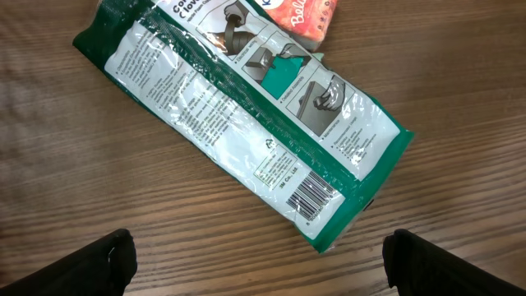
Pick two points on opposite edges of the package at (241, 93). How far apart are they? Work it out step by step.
Physical span: about 12.0 cm
Opposite edges: (198, 147), (288, 37)
Span in the image = sqrt((288 - 198)^2 + (147 - 37)^2) = 142 px
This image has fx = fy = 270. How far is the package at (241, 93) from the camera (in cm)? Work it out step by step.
Depth = focal length * physical span / span in the image = 270 * 12.0 / 142 = 22.8 cm
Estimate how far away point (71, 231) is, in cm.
23.3
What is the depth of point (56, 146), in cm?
23.5
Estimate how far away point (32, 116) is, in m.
0.23
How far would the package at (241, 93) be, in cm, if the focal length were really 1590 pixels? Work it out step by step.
Depth = focal length * physical span / span in the image = 1590 * 12.0 / 142 = 134.4 cm
